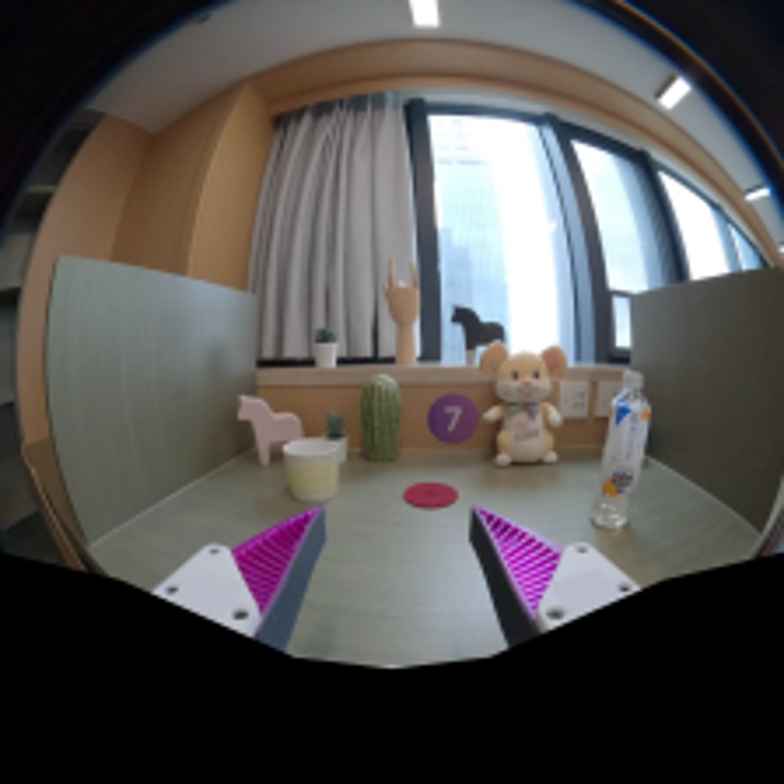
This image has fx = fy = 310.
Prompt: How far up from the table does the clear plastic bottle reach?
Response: It's 199 mm tall.

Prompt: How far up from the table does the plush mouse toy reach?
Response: I'd say 225 mm.

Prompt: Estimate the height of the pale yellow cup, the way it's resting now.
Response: It's 86 mm tall.

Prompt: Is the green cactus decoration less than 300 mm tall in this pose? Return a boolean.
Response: True

